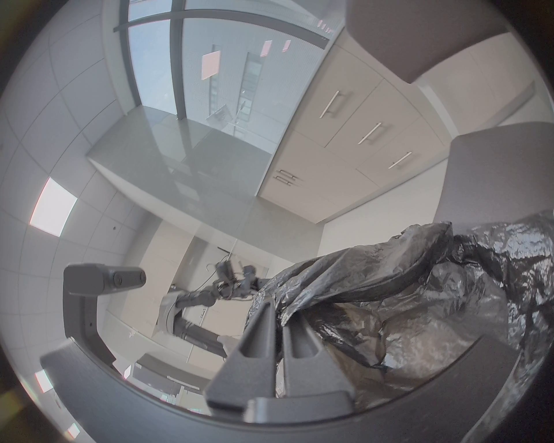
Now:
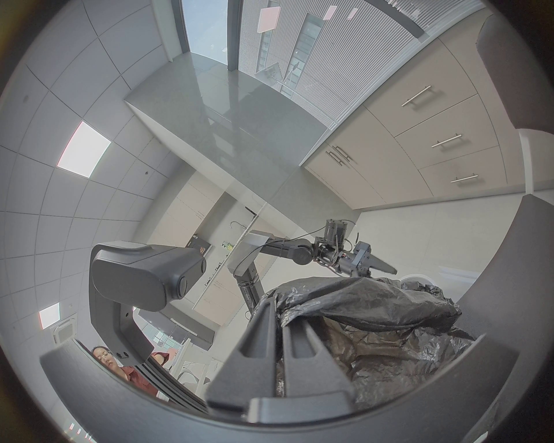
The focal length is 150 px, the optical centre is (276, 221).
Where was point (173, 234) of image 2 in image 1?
[150, 288]
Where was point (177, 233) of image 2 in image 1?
[154, 286]
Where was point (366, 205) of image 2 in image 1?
[325, 216]
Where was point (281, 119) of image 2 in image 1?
[232, 157]
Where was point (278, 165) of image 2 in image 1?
[236, 200]
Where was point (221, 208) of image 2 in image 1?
[195, 254]
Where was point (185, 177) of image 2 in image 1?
[153, 228]
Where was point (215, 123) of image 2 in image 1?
[175, 171]
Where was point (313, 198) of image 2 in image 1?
[275, 223]
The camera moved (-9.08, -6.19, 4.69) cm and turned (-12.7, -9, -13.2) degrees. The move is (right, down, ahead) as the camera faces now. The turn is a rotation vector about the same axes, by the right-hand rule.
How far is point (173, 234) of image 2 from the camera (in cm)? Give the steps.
Match in image 1: (150, 288)
Lens distortion: too large to triangulate
Estimated depth ≈ 249.3 cm
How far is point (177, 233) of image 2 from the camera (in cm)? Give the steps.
Match in image 1: (154, 286)
Lens distortion: too large to triangulate
Estimated depth ≈ 250.8 cm
